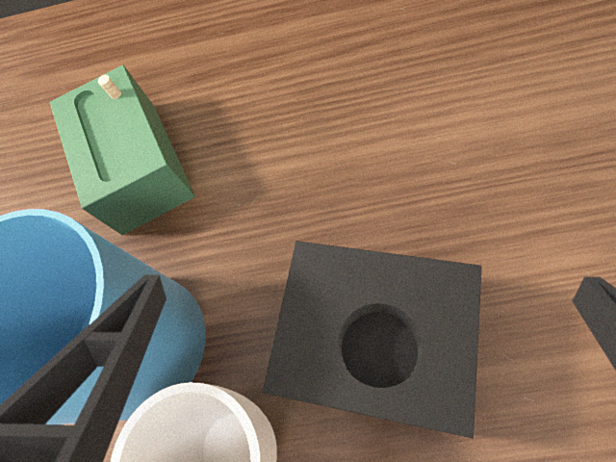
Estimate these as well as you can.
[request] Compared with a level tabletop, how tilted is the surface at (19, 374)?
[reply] 90°.
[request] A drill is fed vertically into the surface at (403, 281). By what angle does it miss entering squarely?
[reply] 0°.
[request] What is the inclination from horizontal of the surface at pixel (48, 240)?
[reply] 90°.
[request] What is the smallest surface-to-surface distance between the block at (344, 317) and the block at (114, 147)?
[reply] 10cm.
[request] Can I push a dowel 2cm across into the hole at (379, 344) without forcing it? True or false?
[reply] True.
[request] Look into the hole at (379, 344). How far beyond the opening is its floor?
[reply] 2cm.
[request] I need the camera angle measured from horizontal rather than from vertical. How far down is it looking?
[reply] 66°.
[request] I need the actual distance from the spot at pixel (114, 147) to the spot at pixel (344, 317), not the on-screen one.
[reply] 20cm.
